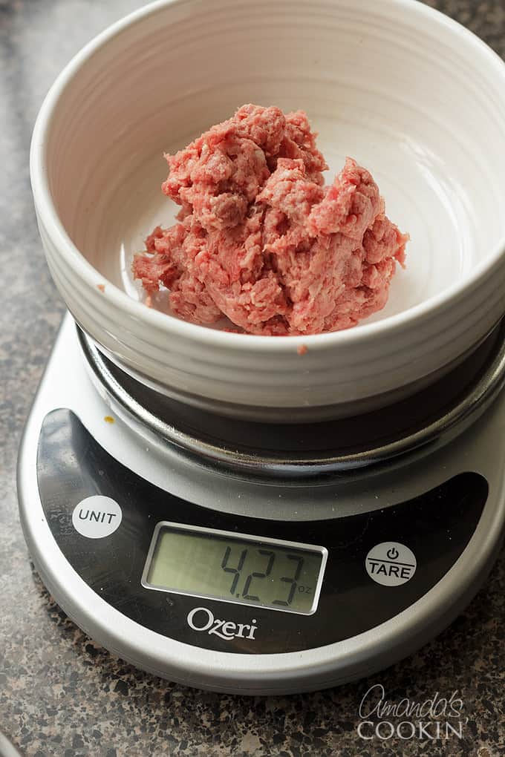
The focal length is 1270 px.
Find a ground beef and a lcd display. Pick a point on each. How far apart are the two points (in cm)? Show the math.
Ground beef: pixel (269, 231), depth ≈ 42.5 cm
Lcd display: pixel (235, 568), depth ≈ 42.1 cm
Difference across the image ≈ 11.3 cm
Depth difference = 42.5 - 42.1 = 0.4 cm
Straight-line distance = √(difference across the image² + depth difference²) = √(11.3² + 0.4²) = 11.3 cm
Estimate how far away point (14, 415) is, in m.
0.499
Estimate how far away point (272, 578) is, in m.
0.418
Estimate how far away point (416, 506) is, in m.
0.427
